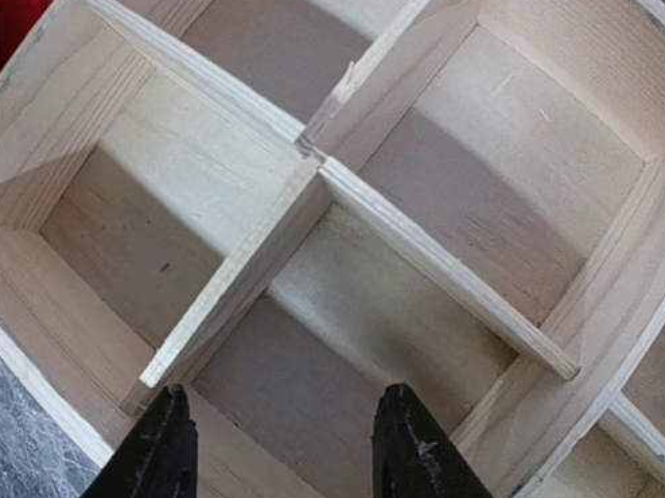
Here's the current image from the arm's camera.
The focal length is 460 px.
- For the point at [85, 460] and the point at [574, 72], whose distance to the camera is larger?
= point at [85, 460]
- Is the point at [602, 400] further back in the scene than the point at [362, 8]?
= No.
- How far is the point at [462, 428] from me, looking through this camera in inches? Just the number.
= 4.8
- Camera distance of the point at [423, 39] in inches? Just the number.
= 4.2
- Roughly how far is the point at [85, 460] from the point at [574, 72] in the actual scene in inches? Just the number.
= 8.1
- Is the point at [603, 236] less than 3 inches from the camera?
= No.
